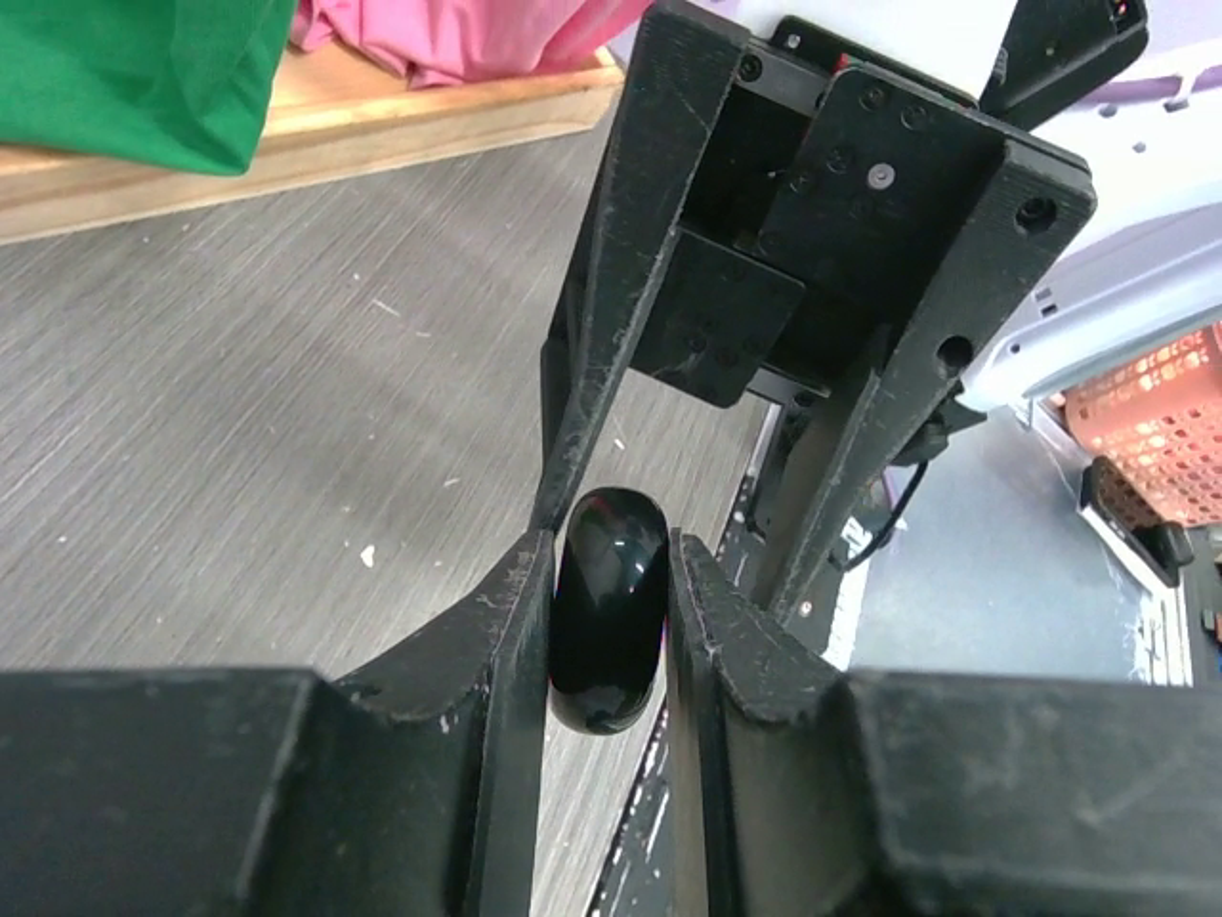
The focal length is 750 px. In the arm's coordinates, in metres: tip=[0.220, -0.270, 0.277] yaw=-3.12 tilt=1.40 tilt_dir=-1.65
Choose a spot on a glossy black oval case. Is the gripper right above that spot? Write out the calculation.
Glossy black oval case: at (608, 614)
Going straight down, the gripper lands at: (600, 547)
Offset right in the image ~ -0.006 m
Offset up in the image ~ -0.018 m
Image right, in the arm's axes = (cos(yaw), sin(yaw)) = (cos(-3.12), sin(-3.12)) = (-1.000, -0.022)
Image up, in the arm's axes = (-sin(yaw), cos(yaw)) = (0.022, -1.000)
Move = offset right * image right + offset up * image up = -0.006 * (-1.000, -0.022) + (-0.018) * (0.022, -1.000) = (0.006, 0.018) m
New position = tip + move = (0.220, -0.270) + (0.006, 0.018) = (0.226, -0.252) m
Distance to move = sqrt(0.006**2 + 0.018**2) = 0.019 m
Lined up (within 0.02 m)? 0.019 < 0.02, so yes
